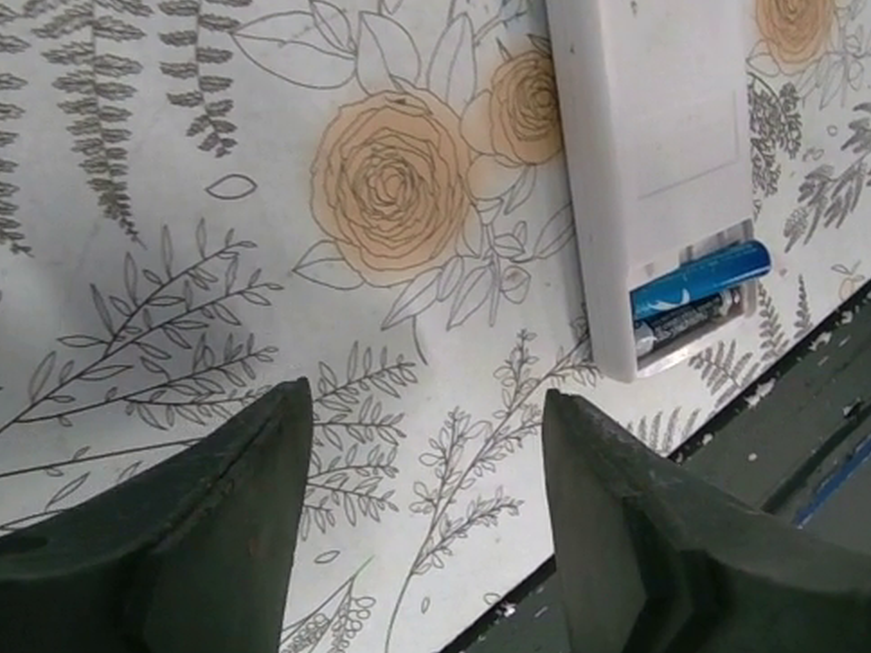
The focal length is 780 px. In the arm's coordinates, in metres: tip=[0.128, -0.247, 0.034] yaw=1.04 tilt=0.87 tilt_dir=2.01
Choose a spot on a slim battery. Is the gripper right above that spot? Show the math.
Slim battery: at (655, 331)
Where the gripper would land: (363, 381)
Error right in the picture ≈ 0.079 m
Error up in the picture ≈ 0.004 m
Picture right, in the arm's axes = (cos(yaw), sin(yaw)) = (cos(1.04), sin(1.04)) = (0.506, 0.862)
Picture up, in the arm's axes = (-sin(yaw), cos(yaw)) = (-0.862, 0.506)
Move = error right × picture right + error up × picture up = 0.079 × (0.506, 0.862) + 0.004 × (-0.862, 0.506) = (0.037, 0.070) m
Goal = tip + move = (0.128, -0.247) + (0.037, 0.070) = (0.165, -0.177) m
Length of the move = √(0.037² + 0.070²) = 0.079 m
Lined up (within 0.02 m)? 0.079 ≥ 0.02, so no
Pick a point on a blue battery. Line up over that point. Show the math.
Blue battery: at (735, 265)
Where the gripper would land: (363, 381)
Error right in the picture ≈ 0.098 m
Error up in the picture ≈ 0.020 m
Picture right, in the arm's axes = (cos(yaw), sin(yaw)) = (cos(1.04), sin(1.04)) = (0.506, 0.862)
Picture up, in the arm's axes = (-sin(yaw), cos(yaw)) = (-0.862, 0.506)
Move = error right × picture right + error up × picture up = 0.098 × (0.506, 0.862) + 0.020 × (-0.862, 0.506) = (0.032, 0.095) m
Goal = tip + move = (0.128, -0.247) + (0.032, 0.095) = (0.160, -0.152) m
Length of the move = √(0.032² + 0.095²) = 0.100 m
Lined up before moving (within 0.02 m)? 0.100 ≥ 0.02, so no
